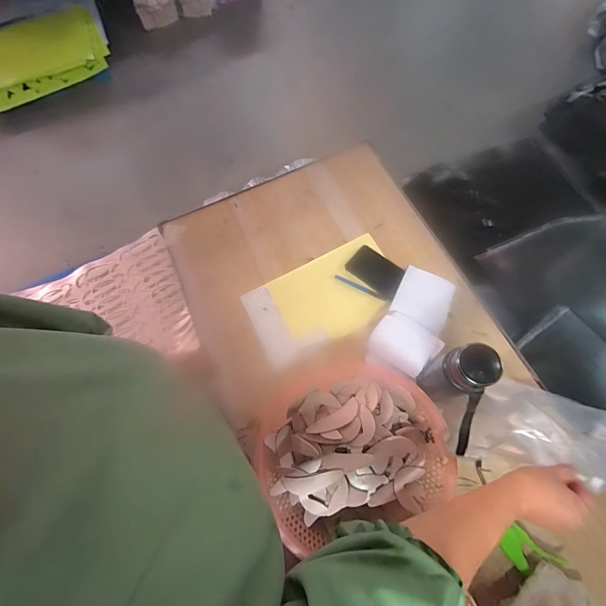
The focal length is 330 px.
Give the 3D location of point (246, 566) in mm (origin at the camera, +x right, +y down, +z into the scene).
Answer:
(-42, 195, 245)

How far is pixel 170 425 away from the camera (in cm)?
27.6

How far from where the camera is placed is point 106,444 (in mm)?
225

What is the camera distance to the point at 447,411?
0.628 m

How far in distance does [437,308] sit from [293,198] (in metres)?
0.473

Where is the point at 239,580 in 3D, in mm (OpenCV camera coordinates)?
(-44, 194, 231)

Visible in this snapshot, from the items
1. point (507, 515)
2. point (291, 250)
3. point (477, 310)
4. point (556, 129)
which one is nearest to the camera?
point (507, 515)

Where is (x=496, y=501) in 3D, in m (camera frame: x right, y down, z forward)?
(0.231, 0.238, 0.394)

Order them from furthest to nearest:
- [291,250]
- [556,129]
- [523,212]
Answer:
1. [556,129]
2. [523,212]
3. [291,250]

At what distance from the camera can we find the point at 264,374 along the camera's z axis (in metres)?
0.695

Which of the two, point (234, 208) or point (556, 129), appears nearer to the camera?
point (234, 208)

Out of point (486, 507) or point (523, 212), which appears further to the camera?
point (523, 212)

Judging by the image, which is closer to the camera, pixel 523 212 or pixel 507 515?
pixel 507 515

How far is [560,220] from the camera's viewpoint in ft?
3.405

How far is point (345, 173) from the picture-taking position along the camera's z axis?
900 millimetres

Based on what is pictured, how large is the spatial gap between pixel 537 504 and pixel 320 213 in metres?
0.723

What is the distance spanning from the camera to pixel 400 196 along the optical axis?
84.5 centimetres

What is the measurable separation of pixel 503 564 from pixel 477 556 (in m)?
0.325

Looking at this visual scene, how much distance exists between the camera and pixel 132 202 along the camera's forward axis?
2035 mm

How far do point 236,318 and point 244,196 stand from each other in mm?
361

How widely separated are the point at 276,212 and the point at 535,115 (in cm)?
187.6

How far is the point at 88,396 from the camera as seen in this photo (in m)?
0.242

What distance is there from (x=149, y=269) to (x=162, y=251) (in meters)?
0.101
